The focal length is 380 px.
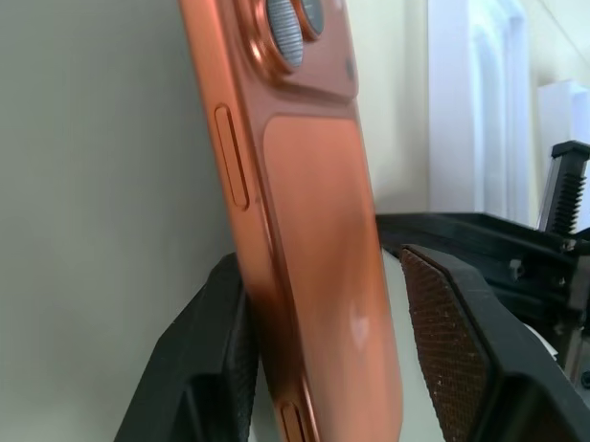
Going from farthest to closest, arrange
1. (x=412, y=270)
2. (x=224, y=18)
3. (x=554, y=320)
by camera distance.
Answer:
(x=554, y=320), (x=412, y=270), (x=224, y=18)

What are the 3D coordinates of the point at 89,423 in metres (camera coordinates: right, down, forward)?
(-0.039, 0.039, 0.071)

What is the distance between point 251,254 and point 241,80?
0.106ft

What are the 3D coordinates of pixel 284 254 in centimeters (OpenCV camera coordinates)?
(-0.2, 0.6, 7.3)

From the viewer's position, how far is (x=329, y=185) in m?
0.10

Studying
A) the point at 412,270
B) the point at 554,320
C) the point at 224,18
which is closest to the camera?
the point at 224,18

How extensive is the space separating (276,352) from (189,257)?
0.090 feet

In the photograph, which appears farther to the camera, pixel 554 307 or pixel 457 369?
pixel 554 307

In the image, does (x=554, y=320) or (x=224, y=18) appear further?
(x=554, y=320)

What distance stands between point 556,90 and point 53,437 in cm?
37.7

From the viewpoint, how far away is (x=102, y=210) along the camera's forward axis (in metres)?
0.07

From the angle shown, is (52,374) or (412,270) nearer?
(52,374)

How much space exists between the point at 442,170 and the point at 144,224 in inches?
5.78

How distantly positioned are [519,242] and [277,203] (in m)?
0.10

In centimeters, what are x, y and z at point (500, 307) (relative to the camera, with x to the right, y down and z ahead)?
(3.7, 1.6, 6.6)

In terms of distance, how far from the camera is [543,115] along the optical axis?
300 millimetres

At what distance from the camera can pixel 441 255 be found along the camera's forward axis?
8.7 cm

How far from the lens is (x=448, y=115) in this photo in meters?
0.18

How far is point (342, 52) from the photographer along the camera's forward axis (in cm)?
11.7

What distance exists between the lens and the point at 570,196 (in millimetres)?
149

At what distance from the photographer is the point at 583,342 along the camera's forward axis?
13.4 centimetres

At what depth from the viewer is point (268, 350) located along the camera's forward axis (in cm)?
7.5

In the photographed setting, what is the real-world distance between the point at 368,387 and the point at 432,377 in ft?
0.11
